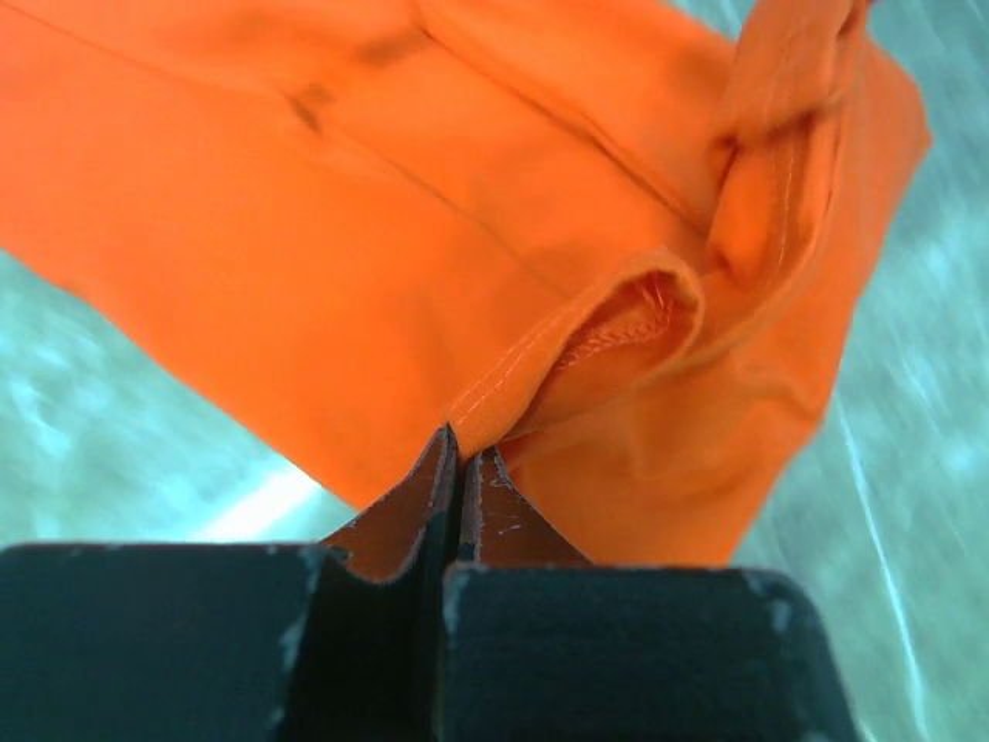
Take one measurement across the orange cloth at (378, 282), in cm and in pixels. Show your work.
True size ~ 27.9 cm
Edges: (51, 282), (866, 282)
Size in the image = 866 - 51 = 815 px
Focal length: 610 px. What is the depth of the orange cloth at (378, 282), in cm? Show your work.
Depth = focal length * true size / size in the image = 610 * 27.9 / 815 = 20.9 cm
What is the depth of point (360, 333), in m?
0.213
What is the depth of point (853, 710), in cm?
21.7
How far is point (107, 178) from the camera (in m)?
0.212
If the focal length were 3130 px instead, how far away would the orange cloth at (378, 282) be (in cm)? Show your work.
Depth = focal length * true size / size in the image = 3130 * 27.9 / 815 = 107.1 cm
